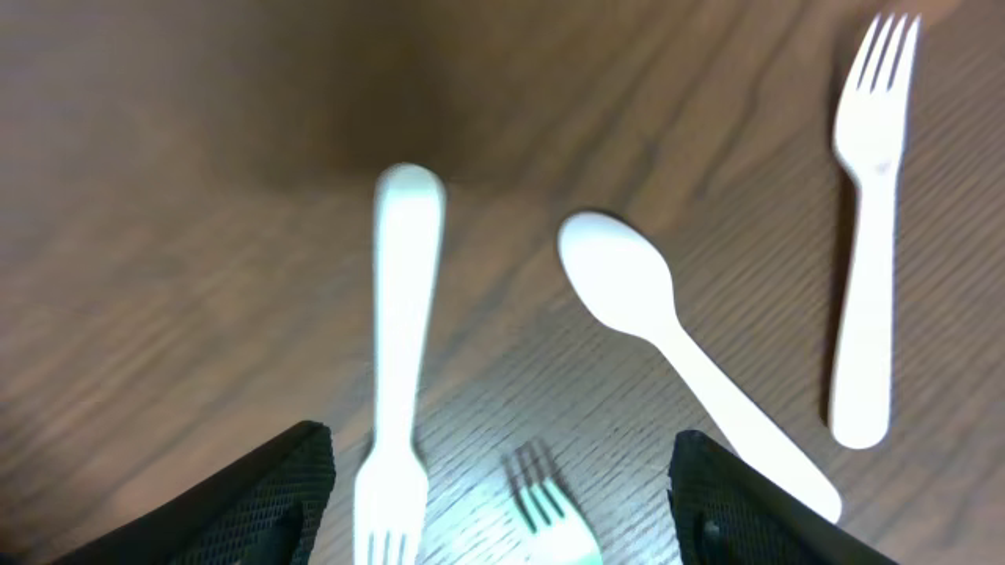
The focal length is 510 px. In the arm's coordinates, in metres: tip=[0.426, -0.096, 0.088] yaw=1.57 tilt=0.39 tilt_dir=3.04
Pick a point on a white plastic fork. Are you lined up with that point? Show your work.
White plastic fork: at (559, 526)
Going straight down, the gripper lands at: (488, 359)
Error right in the picture ≈ 0.029 m
Error up in the picture ≈ -0.067 m
Picture right, in the arm's axes = (cos(yaw), sin(yaw)) = (cos(1.57), sin(1.57)) = (0.001, 1.000)
Picture up, in the arm's axes = (-sin(yaw), cos(yaw)) = (-1.000, 0.001)
Move = error right × picture right + error up × picture up = 0.029 × (0.001, 1.000) + (-0.067) × (-1.000, 0.001) = (0.067, 0.029) m
New position = tip + move = (0.426, -0.096) + (0.067, 0.029) = (0.493, -0.067) m
Distance to move = √(0.067² + 0.029²) = 0.073 m
Lined up (within 0.02 m)? 0.073 ≥ 0.02, so no
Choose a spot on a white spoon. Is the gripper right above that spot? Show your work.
White spoon: at (613, 261)
Going straight down, the gripper lands at: (488, 359)
Error right in the picture ≈ 0.047 m
Error up in the picture ≈ 0.038 m
Picture right, in the arm's axes = (cos(yaw), sin(yaw)) = (cos(1.57), sin(1.57)) = (0.001, 1.000)
Picture up, in the arm's axes = (-sin(yaw), cos(yaw)) = (-1.000, 0.001)
Move = error right × picture right + error up × picture up = 0.047 × (0.001, 1.000) + 0.038 × (-1.000, 0.001) = (-0.038, 0.047) m
New position = tip + move = (0.426, -0.096) + (-0.038, 0.047) = (0.388, -0.049) m
Distance to move = √((-0.038)² + 0.047²) = 0.060 m
Lined up (within 0.02 m)? 0.060 ≥ 0.02, so no
